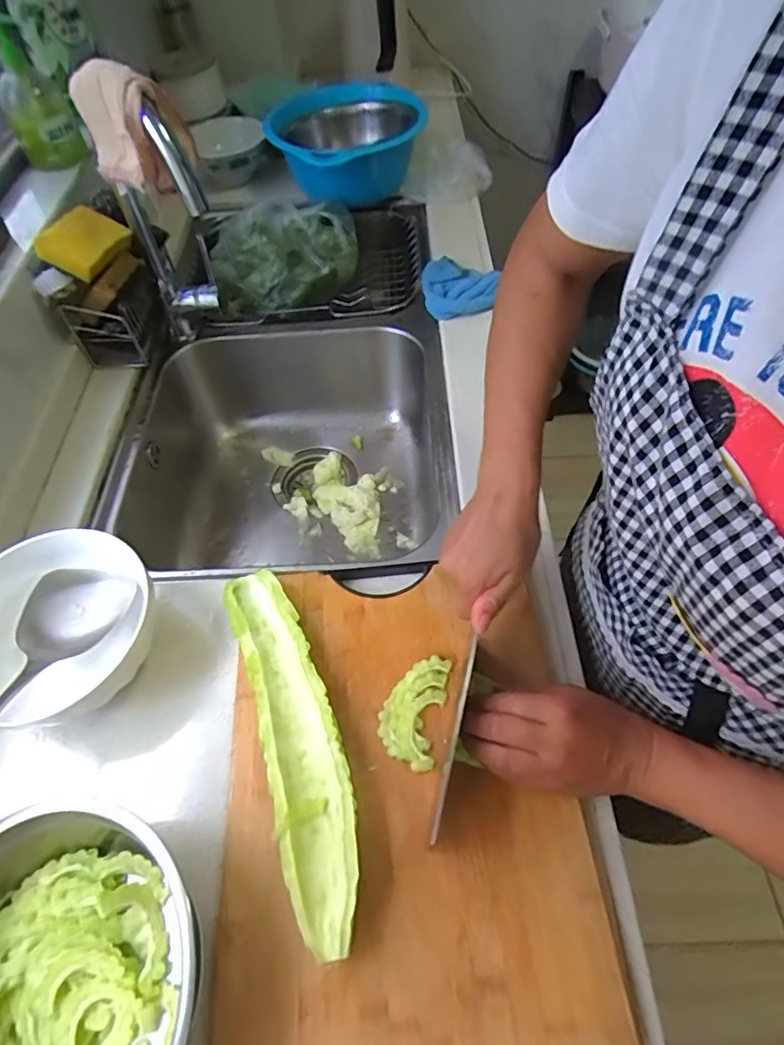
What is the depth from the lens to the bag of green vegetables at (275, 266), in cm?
85.9
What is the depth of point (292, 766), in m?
0.423
